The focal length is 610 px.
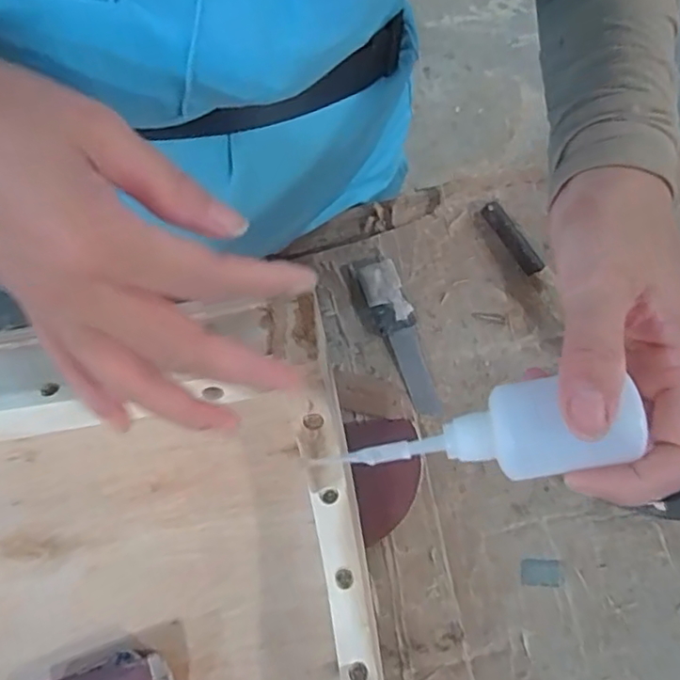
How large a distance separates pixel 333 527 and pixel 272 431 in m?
0.06

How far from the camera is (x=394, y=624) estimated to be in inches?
14.71

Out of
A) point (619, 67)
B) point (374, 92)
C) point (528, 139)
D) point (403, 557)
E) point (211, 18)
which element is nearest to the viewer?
point (211, 18)

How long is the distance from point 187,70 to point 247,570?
0.28 m

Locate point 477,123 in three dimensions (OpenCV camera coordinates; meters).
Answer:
(0.313, -0.488, 1.353)

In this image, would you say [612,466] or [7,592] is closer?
[612,466]

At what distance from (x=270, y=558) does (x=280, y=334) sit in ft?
0.52

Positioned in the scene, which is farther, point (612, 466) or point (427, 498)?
point (427, 498)

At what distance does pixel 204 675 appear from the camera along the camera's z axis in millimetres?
368

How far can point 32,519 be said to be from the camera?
0.37m

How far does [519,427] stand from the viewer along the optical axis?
0.669ft

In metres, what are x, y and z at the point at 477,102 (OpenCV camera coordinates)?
(0.315, -0.538, 1.361)

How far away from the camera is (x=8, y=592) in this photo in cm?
37.9

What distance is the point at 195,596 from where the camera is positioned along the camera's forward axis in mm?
371

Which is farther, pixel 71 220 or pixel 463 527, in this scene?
pixel 463 527

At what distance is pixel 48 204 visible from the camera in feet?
0.62

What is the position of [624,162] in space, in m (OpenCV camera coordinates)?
(0.107, -0.067, 0.221)

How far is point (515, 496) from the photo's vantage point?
38.5 centimetres

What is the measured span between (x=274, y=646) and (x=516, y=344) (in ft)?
0.79

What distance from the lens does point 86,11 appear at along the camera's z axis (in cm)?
19.7

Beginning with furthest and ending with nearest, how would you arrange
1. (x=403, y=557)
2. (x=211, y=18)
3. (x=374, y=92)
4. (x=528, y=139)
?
1. (x=528, y=139)
2. (x=403, y=557)
3. (x=374, y=92)
4. (x=211, y=18)

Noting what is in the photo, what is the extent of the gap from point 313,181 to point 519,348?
174 mm

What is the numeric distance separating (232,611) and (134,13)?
1.042ft
